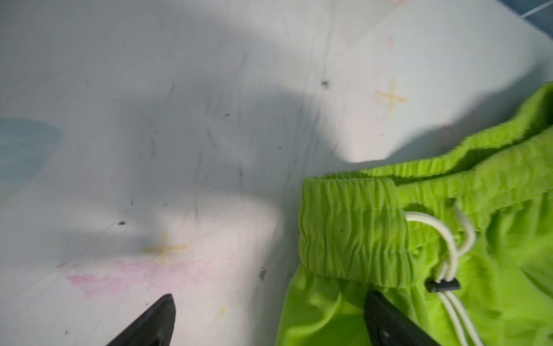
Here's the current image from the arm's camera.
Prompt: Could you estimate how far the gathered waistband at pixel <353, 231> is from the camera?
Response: 10.3 centimetres

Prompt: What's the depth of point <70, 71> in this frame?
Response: 10.0 centimetres

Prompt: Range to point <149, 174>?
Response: 11.2 centimetres

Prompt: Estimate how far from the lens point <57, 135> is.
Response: 10.0 centimetres

